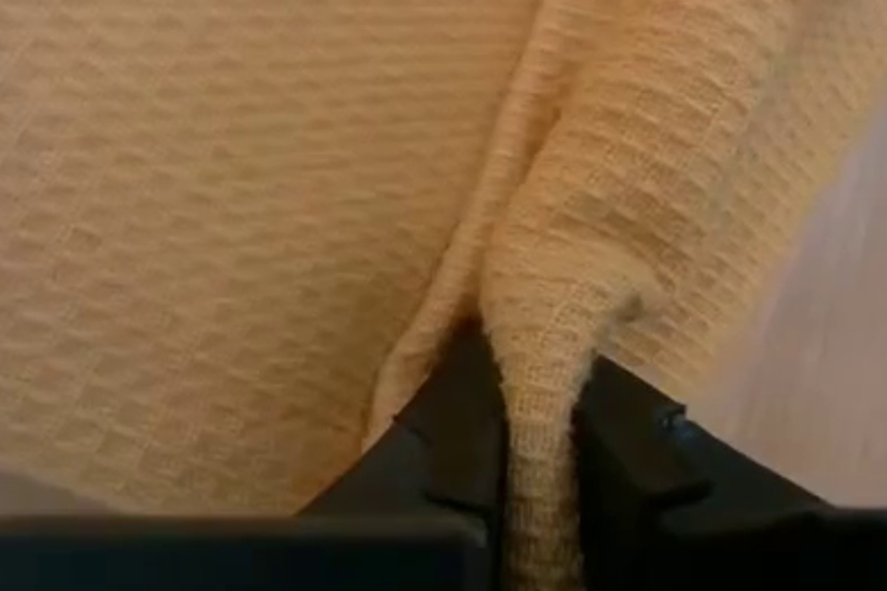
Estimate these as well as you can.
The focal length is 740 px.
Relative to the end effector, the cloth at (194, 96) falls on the left.
